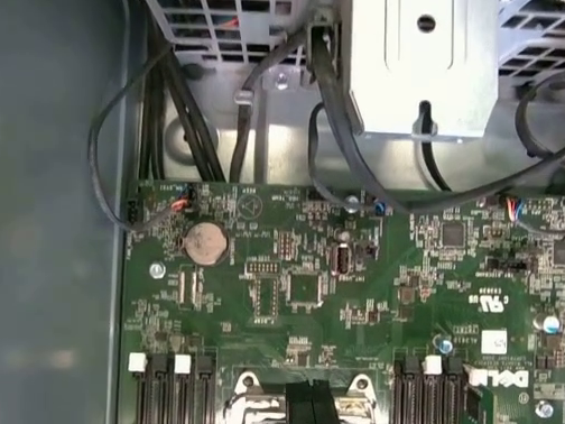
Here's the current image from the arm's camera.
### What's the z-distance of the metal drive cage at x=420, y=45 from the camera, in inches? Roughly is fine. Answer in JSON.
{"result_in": 6}

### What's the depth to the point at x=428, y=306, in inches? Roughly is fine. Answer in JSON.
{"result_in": 9}

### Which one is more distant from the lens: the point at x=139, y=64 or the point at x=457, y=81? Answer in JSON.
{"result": "point at x=139, y=64"}

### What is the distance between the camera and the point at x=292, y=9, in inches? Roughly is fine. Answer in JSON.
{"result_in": 7}

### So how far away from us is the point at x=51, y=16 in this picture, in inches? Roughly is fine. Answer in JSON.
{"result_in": 5}

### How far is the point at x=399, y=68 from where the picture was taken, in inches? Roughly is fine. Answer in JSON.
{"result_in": 6}

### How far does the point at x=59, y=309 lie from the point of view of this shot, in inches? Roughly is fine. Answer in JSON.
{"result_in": 6}

